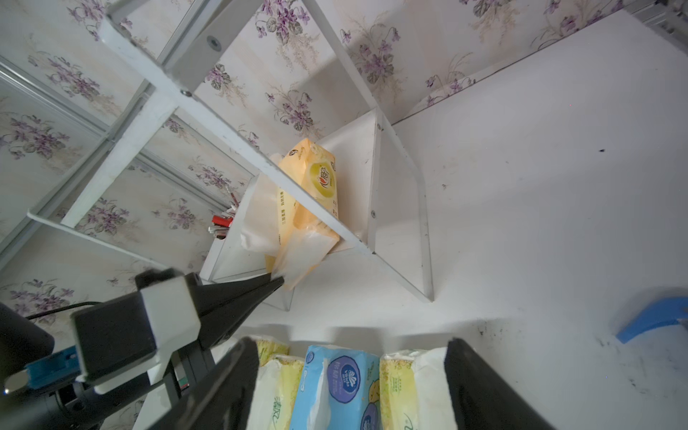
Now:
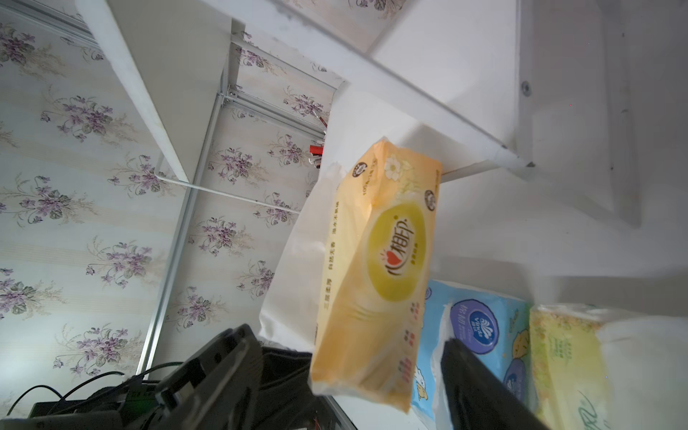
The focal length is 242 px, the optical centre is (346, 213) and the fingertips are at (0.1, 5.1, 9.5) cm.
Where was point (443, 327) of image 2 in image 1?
[321, 383]
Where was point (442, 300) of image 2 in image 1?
[322, 361]
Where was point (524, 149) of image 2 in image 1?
[371, 244]
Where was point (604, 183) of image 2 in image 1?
[418, 274]
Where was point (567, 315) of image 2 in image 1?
[399, 359]
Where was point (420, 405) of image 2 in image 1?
out of view
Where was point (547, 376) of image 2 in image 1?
[388, 408]
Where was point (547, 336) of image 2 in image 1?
[389, 377]
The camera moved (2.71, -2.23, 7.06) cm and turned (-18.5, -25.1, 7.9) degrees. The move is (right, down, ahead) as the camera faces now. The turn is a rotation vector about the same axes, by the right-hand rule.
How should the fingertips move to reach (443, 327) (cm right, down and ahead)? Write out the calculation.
Match in image 1: (321, 383)
Lens distortion: small, but non-square pixels can throw off triangulation
Depth by eye ≈ 23.7 cm
Right of the camera ≈ 9.6 cm
Down from the camera ≈ 10.5 cm
From the fingertips = (right, down, depth) - fingertips = (9.6, 10.5, 23.7) - (0.1, 5.1, 9.5) = (9.5, 5.4, 14.2) cm
Would closing now pinch that exact spot? no
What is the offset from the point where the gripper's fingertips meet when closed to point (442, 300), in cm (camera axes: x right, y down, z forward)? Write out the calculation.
Match in image 1: (322, 361)
Lens distortion: small, but non-square pixels can throw off triangulation
Depth by eye ≈ 25.1 cm
Right of the camera ≈ 10.0 cm
Down from the camera ≈ 8.4 cm
From the fingertips = (right, down, depth) - fingertips = (10.0, 8.4, 25.1) - (0.1, 5.1, 9.5) = (9.9, 3.3, 15.6) cm
Would closing now pinch that exact spot? no
